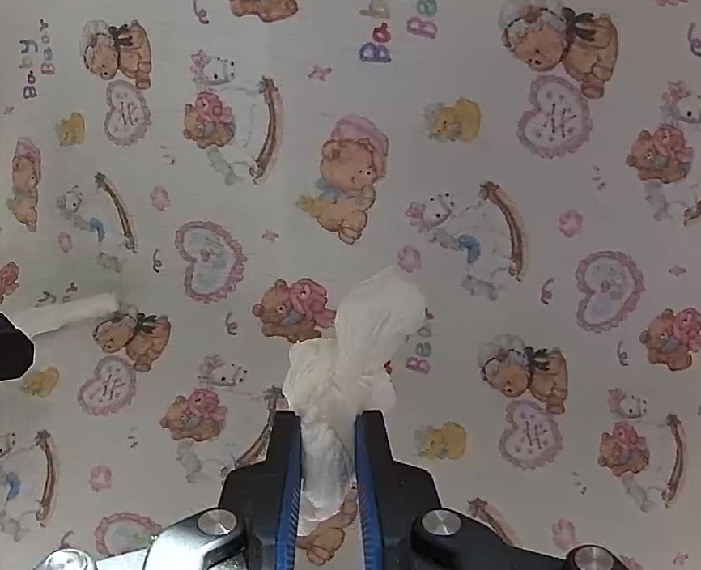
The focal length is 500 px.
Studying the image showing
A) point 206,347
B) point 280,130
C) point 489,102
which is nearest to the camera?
point 489,102

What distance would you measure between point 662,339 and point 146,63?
9.66 inches

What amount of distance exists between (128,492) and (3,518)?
0.056 meters

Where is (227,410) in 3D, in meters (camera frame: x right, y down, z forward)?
(-0.046, 0.047, 0.179)

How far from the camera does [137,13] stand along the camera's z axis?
0.159 meters

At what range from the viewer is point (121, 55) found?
171 millimetres

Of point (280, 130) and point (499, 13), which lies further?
point (280, 130)

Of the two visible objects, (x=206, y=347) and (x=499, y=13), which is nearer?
(x=499, y=13)

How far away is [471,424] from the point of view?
17.8cm

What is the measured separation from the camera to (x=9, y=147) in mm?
205

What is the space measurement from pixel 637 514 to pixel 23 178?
0.316 metres

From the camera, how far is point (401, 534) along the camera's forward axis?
0.078m

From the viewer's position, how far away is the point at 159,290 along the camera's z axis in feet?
0.702

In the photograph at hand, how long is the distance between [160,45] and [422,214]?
0.394ft

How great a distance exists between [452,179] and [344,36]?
0.204 ft

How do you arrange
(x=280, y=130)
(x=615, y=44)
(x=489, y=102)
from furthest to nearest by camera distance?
(x=280, y=130), (x=489, y=102), (x=615, y=44)

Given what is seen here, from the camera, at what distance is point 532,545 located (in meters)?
0.146

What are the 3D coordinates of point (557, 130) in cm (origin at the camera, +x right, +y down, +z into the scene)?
(7.0, -5.2, 15.3)

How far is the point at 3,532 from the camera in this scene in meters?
0.137

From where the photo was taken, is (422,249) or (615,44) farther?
(422,249)

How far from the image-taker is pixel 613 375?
0.189 metres

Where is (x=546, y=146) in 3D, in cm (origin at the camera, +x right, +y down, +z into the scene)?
(6.8, -4.7, 15.7)

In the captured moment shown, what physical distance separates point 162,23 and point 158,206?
80 mm
